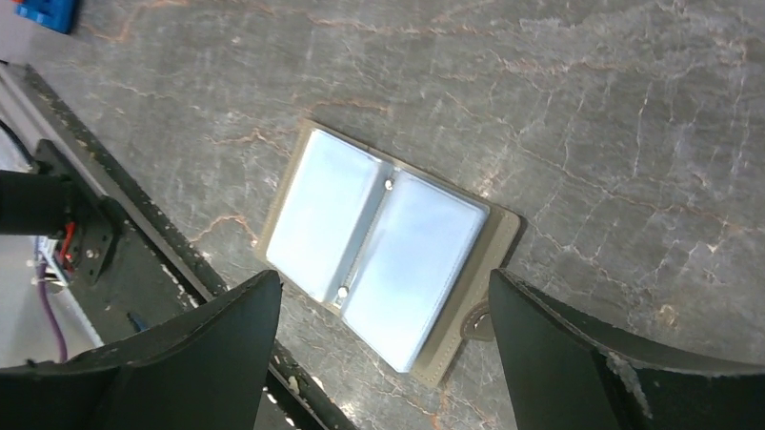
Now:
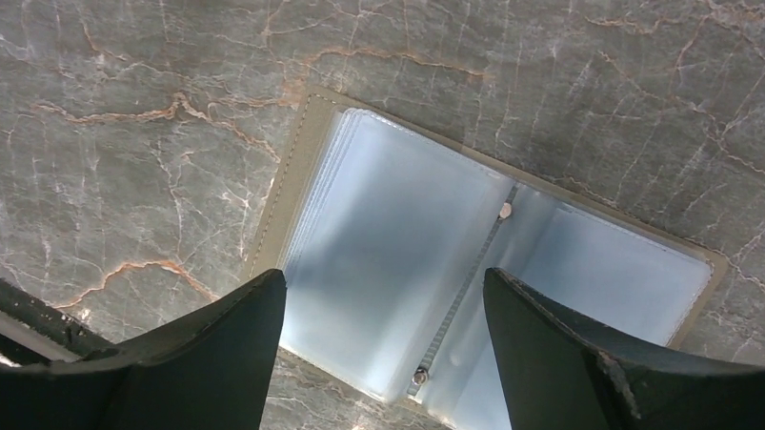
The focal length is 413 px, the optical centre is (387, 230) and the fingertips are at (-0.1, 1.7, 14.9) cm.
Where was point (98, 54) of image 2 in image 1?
[229, 112]
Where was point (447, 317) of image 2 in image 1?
[356, 255]
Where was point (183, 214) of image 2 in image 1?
[248, 190]
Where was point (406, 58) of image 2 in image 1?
[352, 104]
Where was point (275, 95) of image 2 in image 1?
[294, 126]
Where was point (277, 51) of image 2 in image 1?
[298, 104]
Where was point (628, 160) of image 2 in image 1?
[465, 155]
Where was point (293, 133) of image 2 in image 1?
[299, 146]
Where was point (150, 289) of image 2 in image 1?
[229, 232]
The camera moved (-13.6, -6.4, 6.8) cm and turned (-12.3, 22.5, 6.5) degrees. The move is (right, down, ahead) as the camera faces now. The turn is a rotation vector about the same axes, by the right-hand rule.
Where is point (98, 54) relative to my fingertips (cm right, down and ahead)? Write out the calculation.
Match in image 1: (229, 112)
Lens distortion: small
Without the rotation = (229, 112) rotated by (12.3, -22.5, -6.5) degrees = (-65, -10)
Disparity in x = -65 − 98 = -163 px
Pixels from centre = -65 − 387 = -452 px
Depth = (focal length × move right − pixels from centre × move ahead) ÷ disparity = (413 × (-13.6) − (-452) × 6.8) ÷ (-163) = (-5616.8 − (-3073.6)) ÷ (-163) = -2543.2 ÷ (-163) = 15.6 cm
Right of the camera ≈ -11.1 cm
Down from the camera ≈ -6.7 cm
From the fingertips = (right, down, depth) − fingertips = (-11.1, -6.7, 15.6) − (-0.1, 1.7, 14.9) = (-11.0, -8.4, 0.7) cm
If I closed now, would that point be between the fingertips? no
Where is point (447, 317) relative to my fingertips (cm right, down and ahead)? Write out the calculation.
Match in image 1: (356, 255)
Lens distortion: small
Without the rotation = (356, 255) rotated by (12.3, -22.5, -6.5) degrees = (175, 176)
Disparity in x = 175 − 447 = -272 px
Pixels from centre = 175 − 387 = -212 px
Depth = (focal length × move right − pixels from centre × move ahead) ÷ disparity = (413 × (-13.6) − (-212) × 6.8) ÷ (-272) = (-5616.8 − (-1441.6)) ÷ (-272) = -4175.2 ÷ (-272) = 15.3 cm
Right of the camera = (x − centre x) × depth ÷ focal length = (447 − 387) × 15.3 ÷ 413 = 2.2 cm
Down from the camera = (y − centre y) × depth ÷ focal length = (317 − 230) × 15.3 ÷ 413 = 3.2 cm
From the fingertips = (right, down, depth) − fingertips = (2.2, 3.2, 15.3) − (-0.1, 1.7, 14.9) = (2.3, 1.5, 0.4) cm
If I closed now, would that point be between the fingertips? maybe
